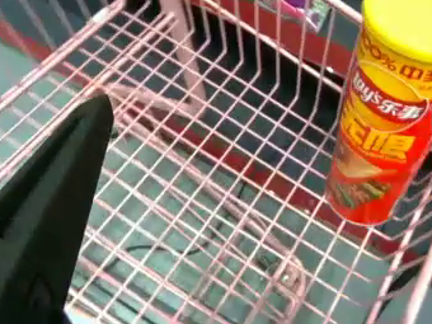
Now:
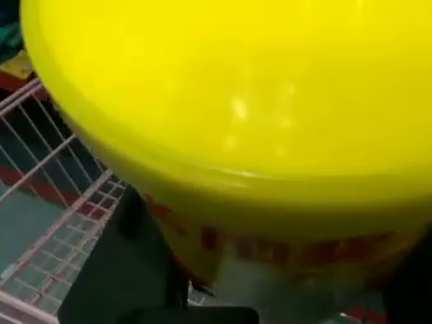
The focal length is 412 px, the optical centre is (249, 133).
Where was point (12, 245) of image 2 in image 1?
out of view
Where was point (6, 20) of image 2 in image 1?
out of view
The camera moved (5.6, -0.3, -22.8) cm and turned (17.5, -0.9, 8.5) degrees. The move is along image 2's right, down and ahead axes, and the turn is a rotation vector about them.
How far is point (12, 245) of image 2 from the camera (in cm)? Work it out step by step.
Match in image 1: out of view, so can't triangulate
Depth ≈ 126.9 cm
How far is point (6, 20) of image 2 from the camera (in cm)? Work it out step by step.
Match in image 1: out of view, so can't triangulate
Depth ≈ 119.6 cm
